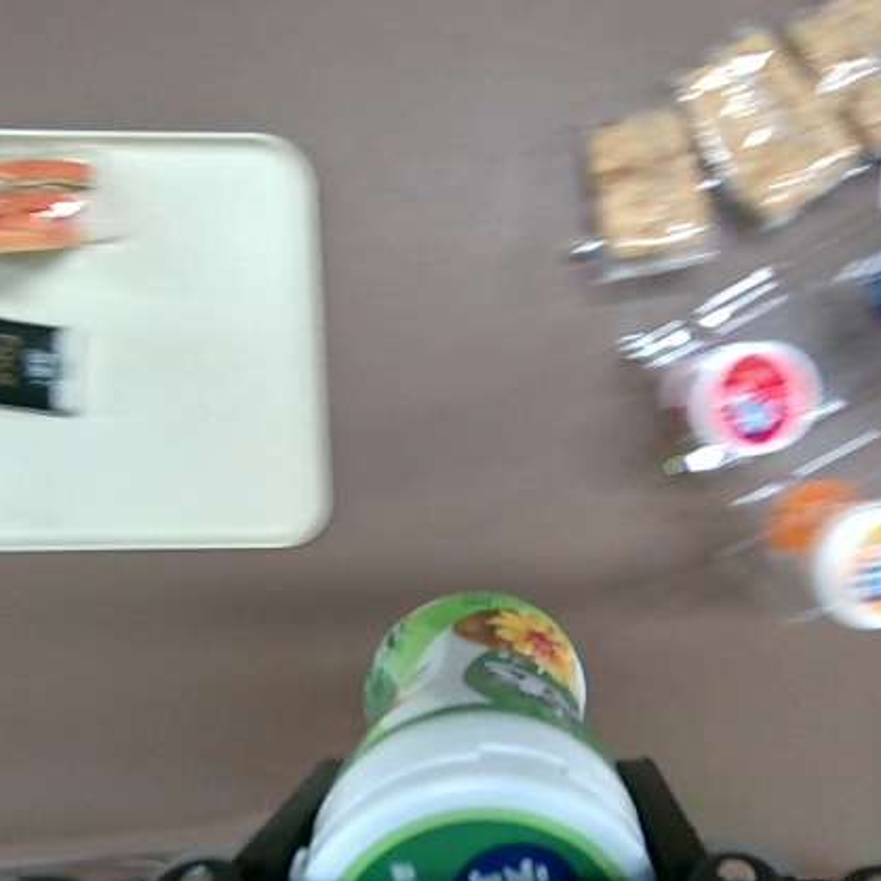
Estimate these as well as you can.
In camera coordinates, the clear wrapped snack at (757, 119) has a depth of 19 in.
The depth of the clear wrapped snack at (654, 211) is 19 in.
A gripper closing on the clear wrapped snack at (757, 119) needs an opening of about 3 in.
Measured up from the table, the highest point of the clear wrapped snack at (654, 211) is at 2 in.
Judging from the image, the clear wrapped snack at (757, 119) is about 4 in long.
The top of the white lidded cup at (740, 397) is 7 in above the table.
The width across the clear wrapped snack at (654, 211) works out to 3 in.
